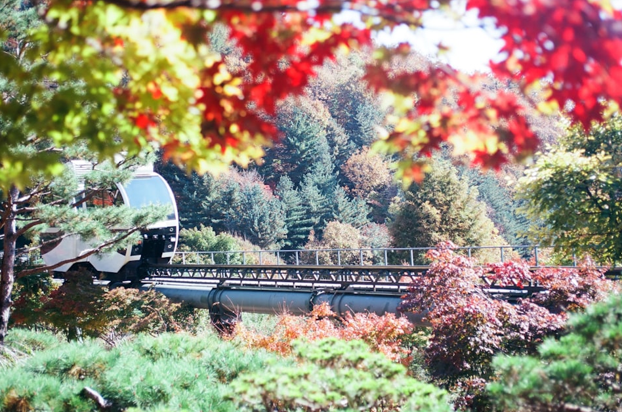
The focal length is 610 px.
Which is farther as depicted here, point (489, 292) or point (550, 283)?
point (489, 292)

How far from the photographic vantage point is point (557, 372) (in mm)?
3263

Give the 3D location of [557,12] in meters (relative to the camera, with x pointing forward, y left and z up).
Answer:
(2.07, -0.84, 0.66)

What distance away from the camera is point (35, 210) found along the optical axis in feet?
35.6

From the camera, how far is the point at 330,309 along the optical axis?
40.5 ft

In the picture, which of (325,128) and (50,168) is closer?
(50,168)

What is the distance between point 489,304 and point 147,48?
6.38 m

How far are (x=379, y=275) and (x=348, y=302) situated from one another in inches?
88.9

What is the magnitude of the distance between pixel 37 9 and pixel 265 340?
8272mm

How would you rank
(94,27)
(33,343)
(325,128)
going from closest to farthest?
(94,27)
(33,343)
(325,128)

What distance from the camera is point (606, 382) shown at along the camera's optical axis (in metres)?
3.98

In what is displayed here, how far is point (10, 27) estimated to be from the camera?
935 centimetres

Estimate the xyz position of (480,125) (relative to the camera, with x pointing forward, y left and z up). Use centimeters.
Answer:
(262, -73, 35)

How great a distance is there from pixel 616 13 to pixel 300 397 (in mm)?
2902

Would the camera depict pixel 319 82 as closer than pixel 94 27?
No

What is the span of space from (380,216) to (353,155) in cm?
617

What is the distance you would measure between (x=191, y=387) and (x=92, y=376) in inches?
45.1

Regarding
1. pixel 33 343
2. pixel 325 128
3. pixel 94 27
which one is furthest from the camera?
pixel 325 128

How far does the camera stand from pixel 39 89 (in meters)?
2.59

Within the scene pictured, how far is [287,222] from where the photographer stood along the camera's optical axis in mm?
46269

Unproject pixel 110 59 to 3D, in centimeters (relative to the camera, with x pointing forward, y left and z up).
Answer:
(254, 84, 61)

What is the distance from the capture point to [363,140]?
59374 millimetres

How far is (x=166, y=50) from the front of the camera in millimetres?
2473
